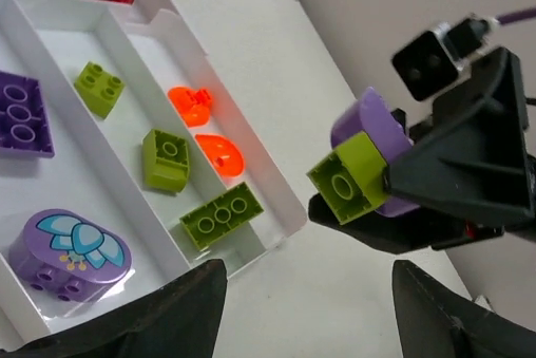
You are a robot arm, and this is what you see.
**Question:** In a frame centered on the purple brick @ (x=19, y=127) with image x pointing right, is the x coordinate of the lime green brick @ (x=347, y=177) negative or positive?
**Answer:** positive

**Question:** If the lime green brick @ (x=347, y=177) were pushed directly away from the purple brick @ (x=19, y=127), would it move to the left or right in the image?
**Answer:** right

